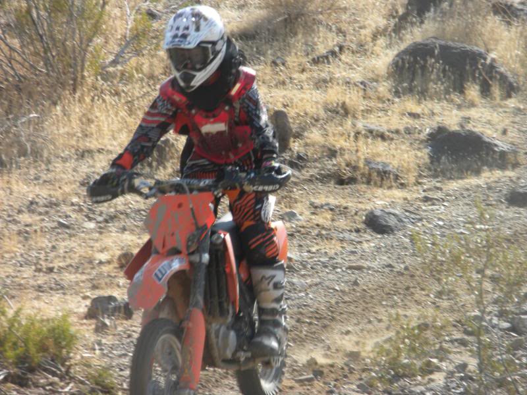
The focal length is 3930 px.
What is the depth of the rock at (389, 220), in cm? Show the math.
Endpoints: (364, 219), (414, 221)
True size ≈ 29.0 cm
Size in the image = sqrt((414 - 364)^2 + (221 - 219)^2) = 50 px
Distance = focal length * true size / size in the image = 3930 * 29.0 / 50 = 2279.4 cm
